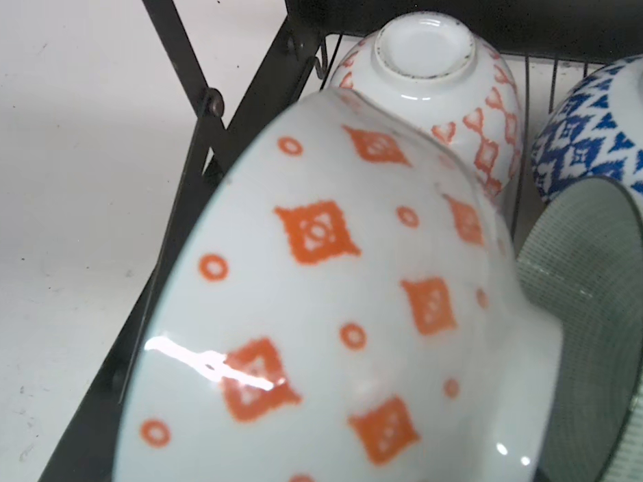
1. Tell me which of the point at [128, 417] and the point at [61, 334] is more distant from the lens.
The point at [61, 334].
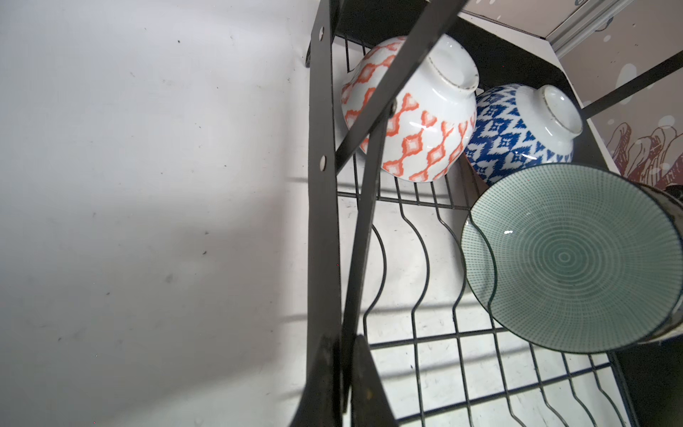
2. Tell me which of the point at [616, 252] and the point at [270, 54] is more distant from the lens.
The point at [270, 54].
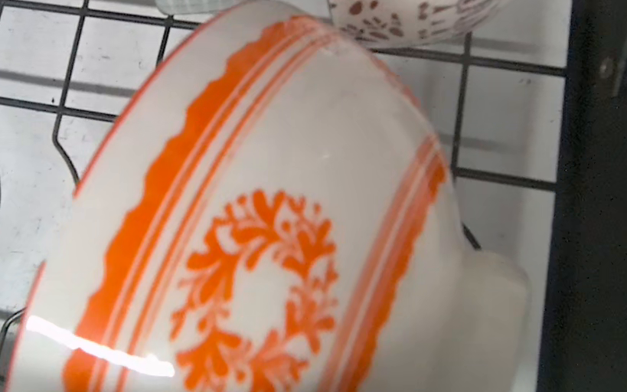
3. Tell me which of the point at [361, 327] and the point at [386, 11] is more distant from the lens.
The point at [386, 11].
